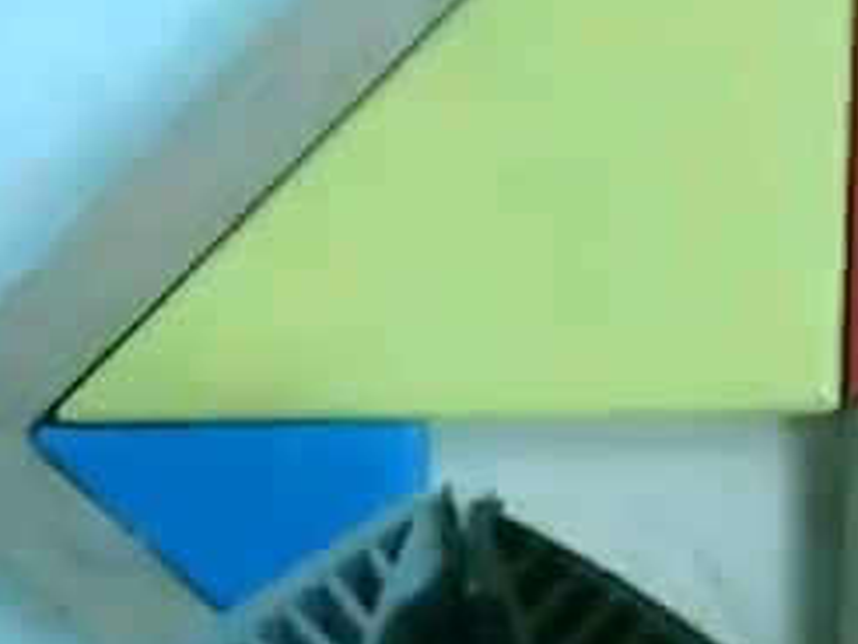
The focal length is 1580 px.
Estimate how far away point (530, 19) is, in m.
0.139
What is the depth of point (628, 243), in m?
0.141
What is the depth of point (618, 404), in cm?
14.3
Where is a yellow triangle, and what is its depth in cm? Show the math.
Location: (579, 215)
Opposite edges: (454, 11), (838, 394)
Size in the image = sqrt((838 - 454)^2 + (394 - 11)^2) = 542 px
Actual size ≈ 4.9 cm
Distance = focal length * actual size / size in the image = 1580 * 4.9 / 542 = 14.3 cm
